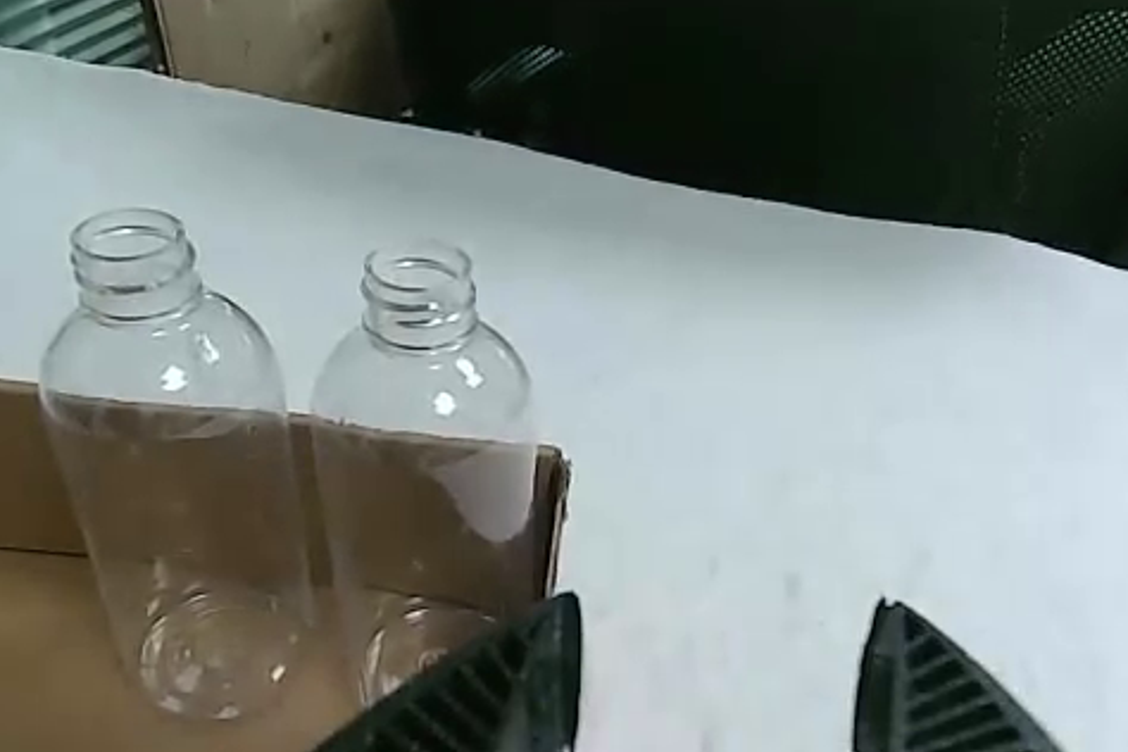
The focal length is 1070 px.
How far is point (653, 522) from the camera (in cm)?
29.8
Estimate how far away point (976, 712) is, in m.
0.108
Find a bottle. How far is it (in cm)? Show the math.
Location: (160, 379)
Edges: (71, 496), (286, 428)
Span in the image = √((286 - 71)² + (496 - 428)²) = 225 px
Real span ≈ 4.2 cm
Distance = focal length · real span / span in the image = 1070 · 4.2 / 225 = 20.0 cm
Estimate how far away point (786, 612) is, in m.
0.278
